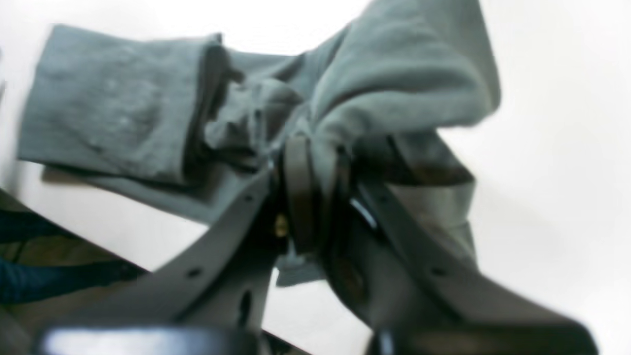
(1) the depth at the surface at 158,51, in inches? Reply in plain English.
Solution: The distance from the camera to the surface at 158,51 is 9.4 inches.
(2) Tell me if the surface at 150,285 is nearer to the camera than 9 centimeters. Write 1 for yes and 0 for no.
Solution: 1
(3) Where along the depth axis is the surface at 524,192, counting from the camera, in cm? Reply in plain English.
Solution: The range from the camera to the surface at 524,192 is 19.4 centimeters.
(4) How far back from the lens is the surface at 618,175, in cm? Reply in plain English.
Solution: The surface at 618,175 lies at roughly 18.2 centimeters from the camera.
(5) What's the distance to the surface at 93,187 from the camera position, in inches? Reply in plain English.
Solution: Relative to the camera, the surface at 93,187 sits at a depth of 11.1 inches.
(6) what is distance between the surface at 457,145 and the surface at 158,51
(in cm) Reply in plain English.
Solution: A string stretched from the surface at 457,145 to the surface at 158,51 would measure 25.4 centimeters.
